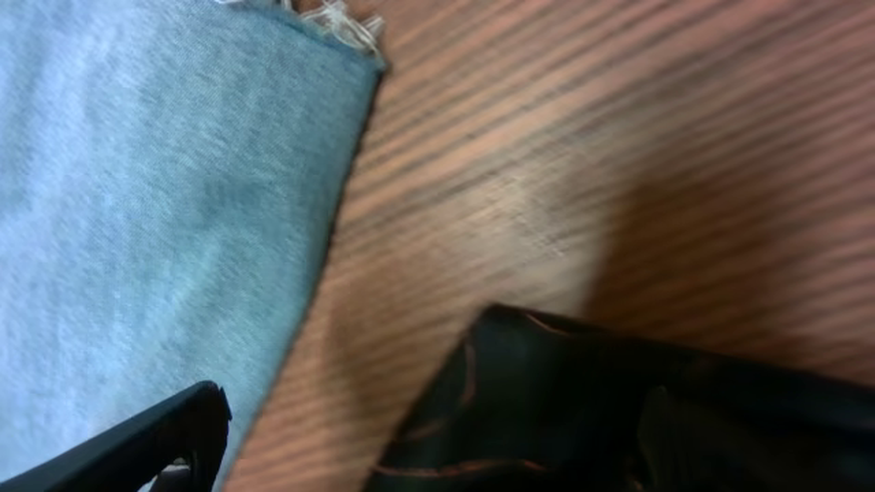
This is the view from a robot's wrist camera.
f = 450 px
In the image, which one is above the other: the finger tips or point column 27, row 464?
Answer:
The finger tips
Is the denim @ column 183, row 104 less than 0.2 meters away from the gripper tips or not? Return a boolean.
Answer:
True
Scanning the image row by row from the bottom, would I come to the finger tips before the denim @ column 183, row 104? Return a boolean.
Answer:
True
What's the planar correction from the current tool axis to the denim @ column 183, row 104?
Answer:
0.077 meters left; 0.054 meters up
